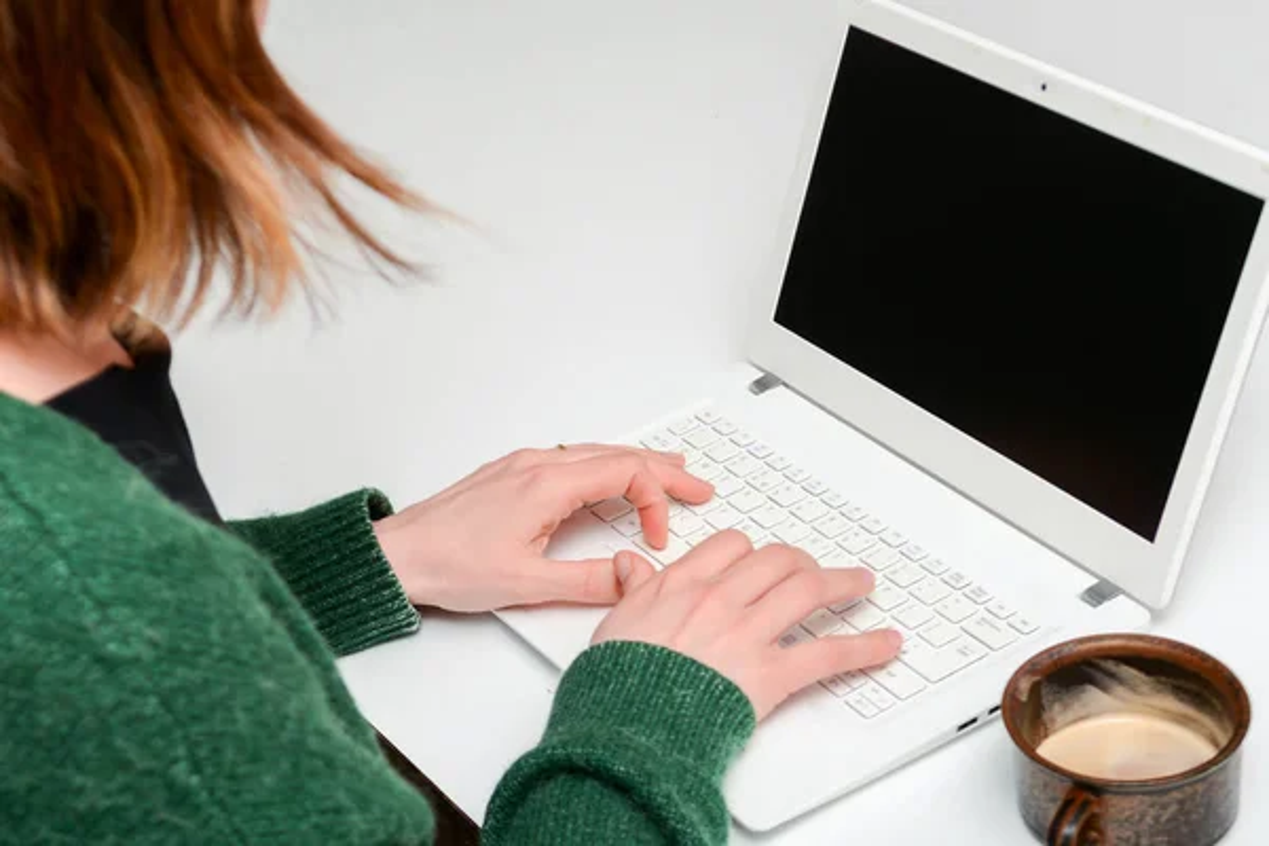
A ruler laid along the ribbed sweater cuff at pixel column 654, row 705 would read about 0.10 m.
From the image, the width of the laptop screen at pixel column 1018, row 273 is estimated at 0.25 m.
